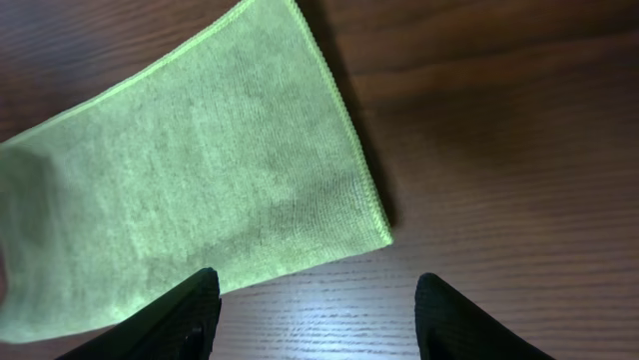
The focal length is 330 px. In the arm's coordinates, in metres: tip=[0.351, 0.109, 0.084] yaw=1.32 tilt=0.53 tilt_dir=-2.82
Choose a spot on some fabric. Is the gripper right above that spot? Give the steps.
Fabric: at (196, 173)
Spot straight below the gripper: (361, 248)
Error right in the image ≈ -0.110 m
Error up in the image ≈ 0.040 m
Image right, in the arm's axes = (cos(yaw), sin(yaw)) = (cos(1.32), sin(1.32)) = (0.248, 0.969)
Image up, in the arm's axes = (-sin(yaw), cos(yaw)) = (-0.969, 0.248)
Move = error right × image right + error up × image up = -0.110 × (0.248, 0.969) + 0.040 × (-0.969, 0.248) = (-0.066, -0.097) m
New position = tip + move = (0.351, 0.109) + (-0.066, -0.097) = (0.285, 0.012) m
Distance to move = √((-0.066)² + (-0.097)²) = 0.117 m
Lined up (within 0.02 m)? 0.117 ≥ 0.02, so no
